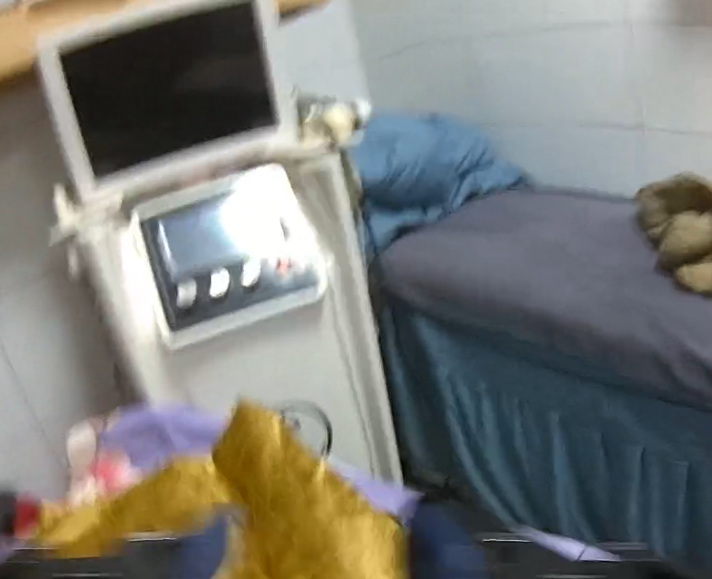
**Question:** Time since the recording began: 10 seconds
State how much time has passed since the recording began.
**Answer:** 10 seconds have passed since the recording began.

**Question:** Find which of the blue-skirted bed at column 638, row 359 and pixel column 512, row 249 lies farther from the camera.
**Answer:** Pixel column 512, row 249

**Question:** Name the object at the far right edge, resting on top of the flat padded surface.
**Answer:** A bunched-up brown cloth item

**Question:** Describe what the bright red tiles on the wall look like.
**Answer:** The wall tiles are pale grey, not red.

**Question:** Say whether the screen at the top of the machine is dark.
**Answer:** Yes, it is dark.

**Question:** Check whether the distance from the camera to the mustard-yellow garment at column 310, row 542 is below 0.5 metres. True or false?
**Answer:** True

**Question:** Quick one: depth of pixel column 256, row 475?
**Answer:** 0.302 metres

